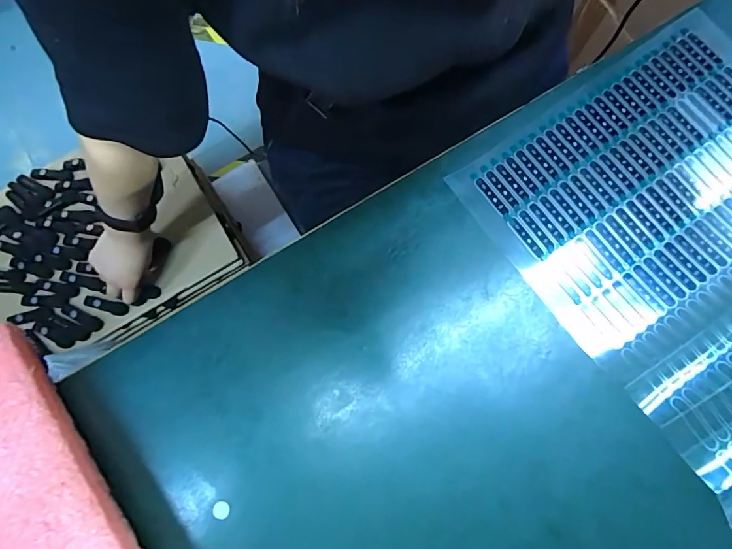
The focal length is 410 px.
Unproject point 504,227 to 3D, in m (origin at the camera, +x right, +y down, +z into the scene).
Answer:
(0.096, -0.033, 0.283)

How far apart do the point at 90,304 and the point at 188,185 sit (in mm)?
223

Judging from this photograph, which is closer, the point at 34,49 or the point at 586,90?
the point at 586,90

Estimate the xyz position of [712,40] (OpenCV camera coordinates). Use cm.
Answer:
(25.7, -17.3, 30.4)

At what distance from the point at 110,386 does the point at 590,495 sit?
308mm

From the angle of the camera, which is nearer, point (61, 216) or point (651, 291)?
point (651, 291)

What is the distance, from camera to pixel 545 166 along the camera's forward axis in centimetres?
29.0

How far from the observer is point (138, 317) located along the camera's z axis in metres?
0.612

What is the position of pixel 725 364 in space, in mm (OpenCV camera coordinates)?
(213, 53, 243)

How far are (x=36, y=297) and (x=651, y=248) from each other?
75.0 cm

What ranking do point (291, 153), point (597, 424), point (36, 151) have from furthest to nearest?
point (36, 151) → point (291, 153) → point (597, 424)

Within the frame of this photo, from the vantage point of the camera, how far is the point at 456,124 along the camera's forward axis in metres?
0.331

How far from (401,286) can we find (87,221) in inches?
22.31

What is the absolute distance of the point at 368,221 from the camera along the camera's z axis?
0.285 meters

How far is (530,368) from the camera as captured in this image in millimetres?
265

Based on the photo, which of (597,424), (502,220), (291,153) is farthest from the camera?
(291,153)

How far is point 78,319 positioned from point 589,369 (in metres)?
0.648

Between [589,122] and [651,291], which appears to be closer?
[651,291]

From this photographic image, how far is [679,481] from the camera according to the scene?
0.235 m

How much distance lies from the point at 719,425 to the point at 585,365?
0.243 feet

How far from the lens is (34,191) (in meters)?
0.640

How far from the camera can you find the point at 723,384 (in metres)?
0.240

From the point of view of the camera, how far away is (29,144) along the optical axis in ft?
3.637
